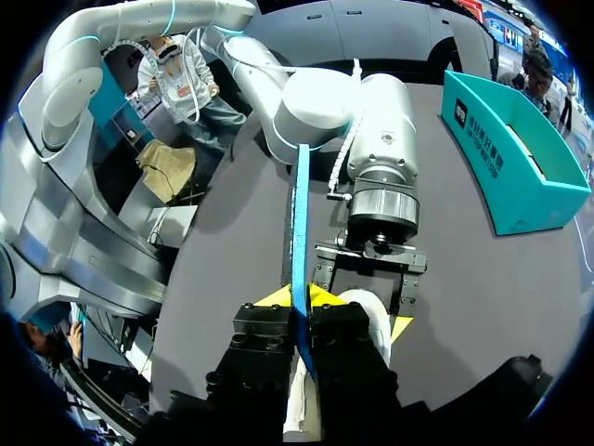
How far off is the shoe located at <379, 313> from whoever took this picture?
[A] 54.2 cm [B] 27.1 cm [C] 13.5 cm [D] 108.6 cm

C

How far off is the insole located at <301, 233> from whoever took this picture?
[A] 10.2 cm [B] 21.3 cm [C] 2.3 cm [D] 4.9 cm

A

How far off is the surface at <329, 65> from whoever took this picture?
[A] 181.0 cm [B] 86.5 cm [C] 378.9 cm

A

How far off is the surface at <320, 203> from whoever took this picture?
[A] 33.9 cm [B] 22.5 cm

A

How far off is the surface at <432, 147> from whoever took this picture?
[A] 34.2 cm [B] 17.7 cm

A

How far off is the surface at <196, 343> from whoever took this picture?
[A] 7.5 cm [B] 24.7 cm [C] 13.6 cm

B

